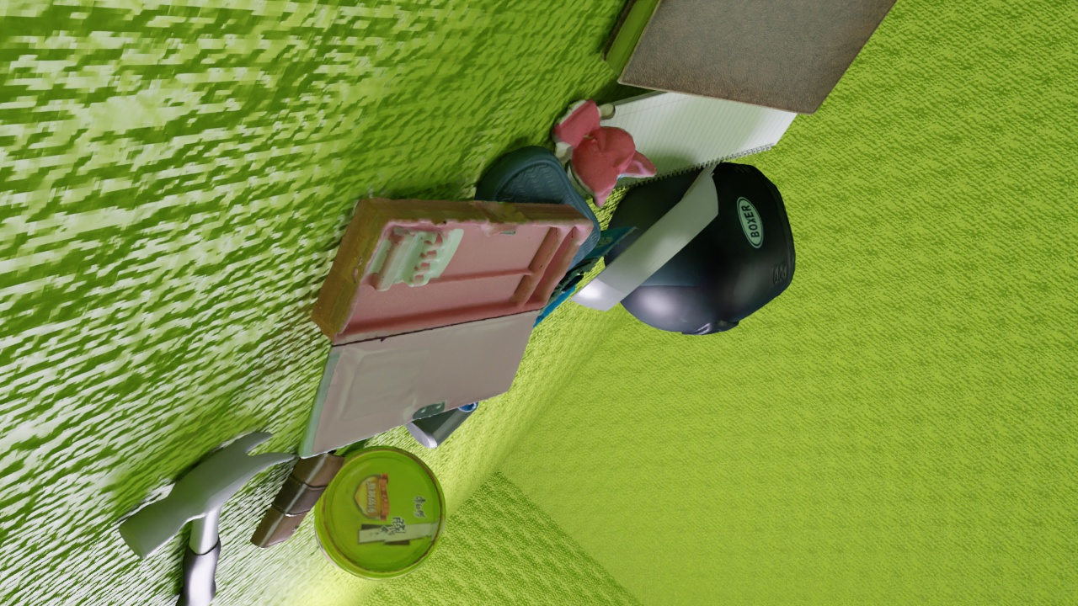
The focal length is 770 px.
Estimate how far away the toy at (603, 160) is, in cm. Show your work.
Edge pixels: (579, 100), (639, 178)
Real size ≈ 8.2 cm
Size in pixels = √((639 - 579)² + (178 - 100)²) = 98 px
Distance from the camera = focal length · real size / size in pixels = 770 · 8.2 / 98 = 64.4 cm
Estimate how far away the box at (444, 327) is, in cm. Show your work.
Edge pixels: (300, 456), (591, 224)
Real size ≈ 26.5 cm
Size in pixels = √((591 - 300)² + (456 - 224)²) = 372 px
Distance from the camera = focal length · real size / size in pixels = 770 · 26.5 / 372 = 54.9 cm
